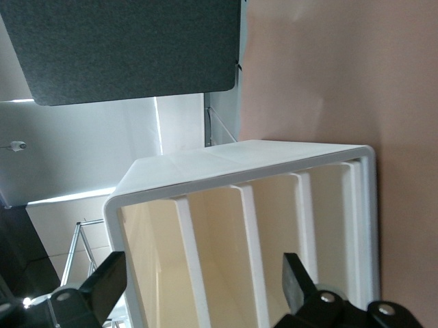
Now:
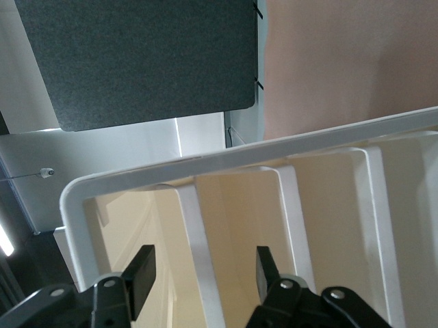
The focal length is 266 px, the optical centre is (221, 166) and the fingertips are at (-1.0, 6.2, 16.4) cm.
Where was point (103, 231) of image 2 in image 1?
[125, 225]
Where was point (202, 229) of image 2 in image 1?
[191, 226]
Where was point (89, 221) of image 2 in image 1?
[119, 220]
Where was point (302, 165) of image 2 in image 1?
[257, 183]
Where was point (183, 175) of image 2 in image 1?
[180, 193]
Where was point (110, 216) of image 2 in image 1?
[127, 215]
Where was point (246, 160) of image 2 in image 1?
[221, 183]
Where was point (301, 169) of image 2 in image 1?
[257, 185]
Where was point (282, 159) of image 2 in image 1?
[244, 182]
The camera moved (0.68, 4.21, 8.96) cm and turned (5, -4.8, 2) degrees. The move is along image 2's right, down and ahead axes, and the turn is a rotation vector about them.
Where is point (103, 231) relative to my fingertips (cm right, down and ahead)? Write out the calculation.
Match in image 1: (125, 225)
Lens distortion: small
With the camera's turn undone = (125, 225) rotated by (-5, 4.8, -2) degrees = (150, 251)
Disparity in x = 150 - 103 = 47 px
Pixels from centre = 150 - 221 = -71 px
Depth = (focal length * move right - pixels from centre * move ahead) / disparity = (266 * 0.68 - (-71) * 8.96) / 47 = (180.88 - (-636.16)) / 47 = 817.04 / 47 = 17.4 cm
Right of the camera = (x - centre x) * depth / focal length = (103 - 221) * 17.4 / 266 = -7.7 cm
Down from the camera = (y - centre y) * depth / focal length = (231 - 166) * 17.4 / 266 = 4.3 cm
From the fingertips = (right, down, depth) - fingertips = (-7.7, 4.3, 17.4) - (-1.0, 6.2, 16.4) = (-6.7, -1.9, 1.0) cm
Would closing now pinch that exact spot? no
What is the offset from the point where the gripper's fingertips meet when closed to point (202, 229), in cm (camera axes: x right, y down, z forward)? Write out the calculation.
Match in image 1: (191, 226)
Lens distortion: small
With the camera's turn undone = (191, 226) rotated by (-5, 4.8, -2) degrees = (216, 251)
Disparity in y = 251 - 229 = 22 px
Pixels from centre = 251 - 166 = 85 px
Depth = (focal length * move down - pixels from centre * move ahead) / disparity = (266 * 4.21 - 85 * 8.96) / 22 = (1119.86 - 761.6) / 22 = 358.26 / 22 = 16.3 cm
Right of the camera = (x - centre x) * depth / focal length = (202 - 221) * 16.3 / 266 = -1.2 cm
Down from the camera = (y - centre y) * depth / focal length = (229 - 166) * 16.3 / 266 = 3.9 cm
From the fingertips = (right, down, depth) - fingertips = (-1.2, 3.9, 16.3) - (-1.0, 6.2, 16.4) = (-0.2, -2.3, -0.1) cm
Would closing now pinch that exact spot? no
